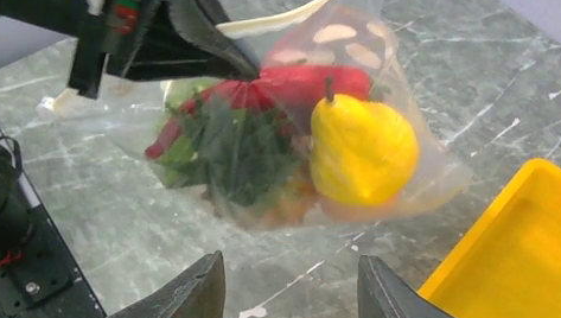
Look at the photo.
Pixel (26, 209) — depth?
Somewhere near 23.7 inches.
Compare pixel (101, 0) with pixel (57, 166): which one is closer to the camera?
Should be pixel (101, 0).
What's the depth of pixel (419, 89) in this frame?
Somewhere near 27.3 inches.
Measure how far pixel (238, 94) and pixel (326, 148) are from each other.
About 2.6 inches apart.
If you stretched a string from pixel (419, 89) straight to pixel (101, 0), how long would it be?
~21.7 inches
What is the Euclidean distance between pixel (327, 27) and pixel (57, 166)?
Roughly 18.1 inches.
Tell me the distance from the viewpoint to pixel (327, 27).
12.2 inches or so.
